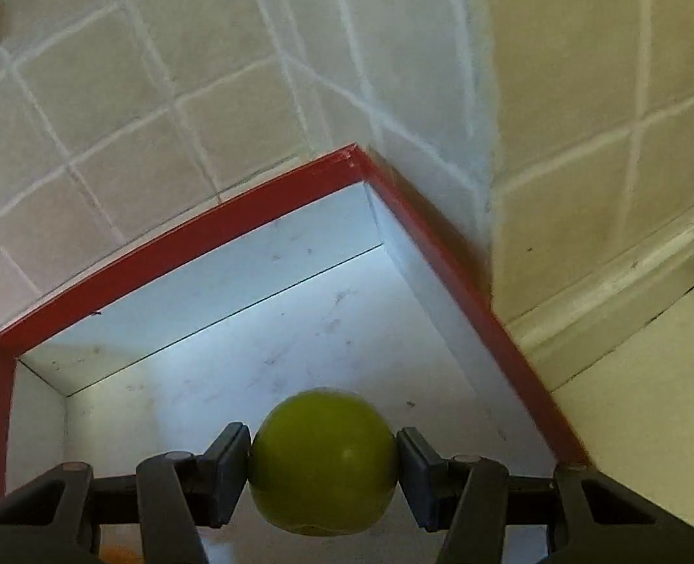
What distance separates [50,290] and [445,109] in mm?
293

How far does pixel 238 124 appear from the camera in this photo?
30.3 cm

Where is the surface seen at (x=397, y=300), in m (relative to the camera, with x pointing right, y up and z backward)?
(0.025, -0.009, -0.242)

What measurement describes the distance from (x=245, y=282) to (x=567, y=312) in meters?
0.165

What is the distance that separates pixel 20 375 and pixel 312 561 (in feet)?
0.613

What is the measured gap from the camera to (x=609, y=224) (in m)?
0.194

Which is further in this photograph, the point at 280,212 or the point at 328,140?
the point at 328,140

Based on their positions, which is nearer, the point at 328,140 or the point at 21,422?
the point at 21,422

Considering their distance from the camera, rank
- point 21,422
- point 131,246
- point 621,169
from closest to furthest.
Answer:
point 621,169
point 21,422
point 131,246

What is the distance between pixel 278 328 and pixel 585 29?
19.8 cm

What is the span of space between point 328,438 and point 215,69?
9.57 inches

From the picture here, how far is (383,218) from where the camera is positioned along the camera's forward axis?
0.768 ft

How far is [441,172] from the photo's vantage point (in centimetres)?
17.6

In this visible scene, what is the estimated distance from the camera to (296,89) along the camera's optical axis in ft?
0.965

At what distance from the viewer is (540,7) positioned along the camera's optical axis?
11.4cm

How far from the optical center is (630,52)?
13.7 cm

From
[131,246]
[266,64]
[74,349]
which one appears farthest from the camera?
[131,246]

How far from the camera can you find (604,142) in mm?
159

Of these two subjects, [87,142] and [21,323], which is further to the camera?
[87,142]

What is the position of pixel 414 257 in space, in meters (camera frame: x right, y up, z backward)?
(0.029, 0.011, -0.209)

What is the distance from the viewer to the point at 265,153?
0.325m

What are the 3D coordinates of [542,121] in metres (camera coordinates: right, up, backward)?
(0.062, 0.052, -0.141)

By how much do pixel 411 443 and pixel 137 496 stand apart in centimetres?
7.0
